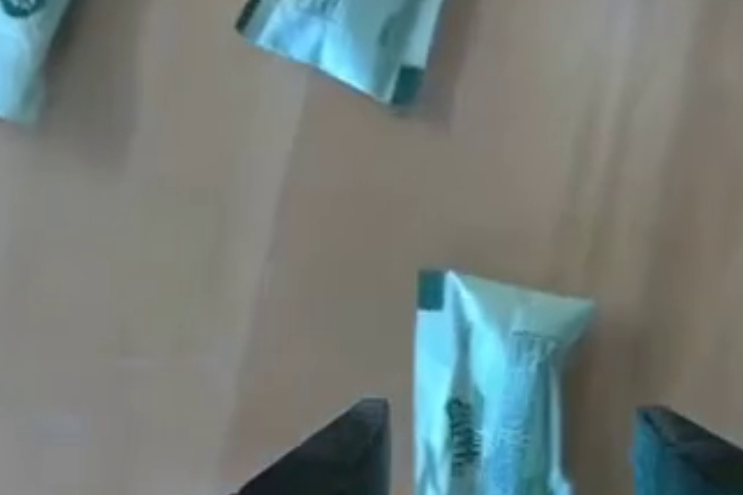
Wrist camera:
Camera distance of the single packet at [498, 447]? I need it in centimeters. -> 13 centimeters
